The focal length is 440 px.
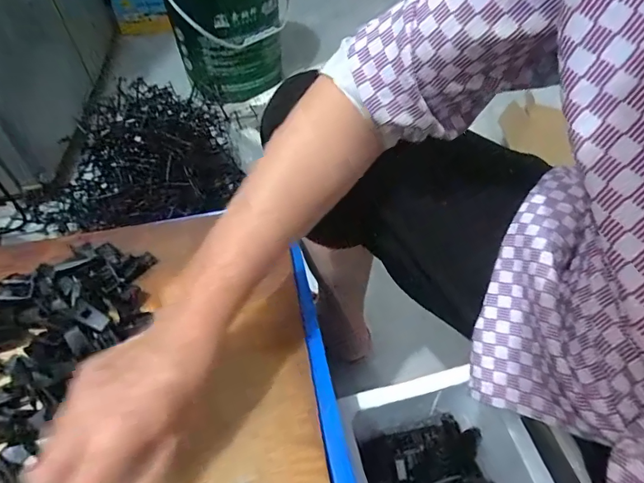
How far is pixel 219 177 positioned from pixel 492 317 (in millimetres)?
677

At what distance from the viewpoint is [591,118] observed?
0.691ft

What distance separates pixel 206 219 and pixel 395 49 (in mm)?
303

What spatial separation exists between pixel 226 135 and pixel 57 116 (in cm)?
44.8

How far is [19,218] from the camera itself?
0.918 m

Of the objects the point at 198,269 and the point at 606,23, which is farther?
the point at 198,269

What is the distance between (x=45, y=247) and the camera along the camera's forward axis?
0.482m

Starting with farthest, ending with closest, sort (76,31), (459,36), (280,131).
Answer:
(76,31) > (280,131) > (459,36)

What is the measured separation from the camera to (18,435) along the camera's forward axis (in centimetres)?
35.0

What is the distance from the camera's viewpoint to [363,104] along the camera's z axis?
0.306m

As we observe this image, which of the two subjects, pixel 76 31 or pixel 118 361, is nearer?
pixel 118 361

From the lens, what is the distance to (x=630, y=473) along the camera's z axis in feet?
0.930

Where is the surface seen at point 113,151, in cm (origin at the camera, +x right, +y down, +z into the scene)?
(-39.0, -17.0, 82.4)

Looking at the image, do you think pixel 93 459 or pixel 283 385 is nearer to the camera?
pixel 93 459

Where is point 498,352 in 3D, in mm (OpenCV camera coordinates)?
(148, 93, 381)

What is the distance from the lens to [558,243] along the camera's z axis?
348 mm

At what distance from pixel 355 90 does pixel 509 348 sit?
245mm

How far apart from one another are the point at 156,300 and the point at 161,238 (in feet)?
0.253

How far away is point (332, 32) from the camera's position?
4.484 ft

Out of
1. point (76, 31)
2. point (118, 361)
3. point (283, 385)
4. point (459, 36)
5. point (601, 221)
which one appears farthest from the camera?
point (76, 31)

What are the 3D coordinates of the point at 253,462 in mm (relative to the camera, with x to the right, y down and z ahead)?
(-52, 165, 346)

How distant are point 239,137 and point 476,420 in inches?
27.43

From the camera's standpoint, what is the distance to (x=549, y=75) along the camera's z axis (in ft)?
0.925
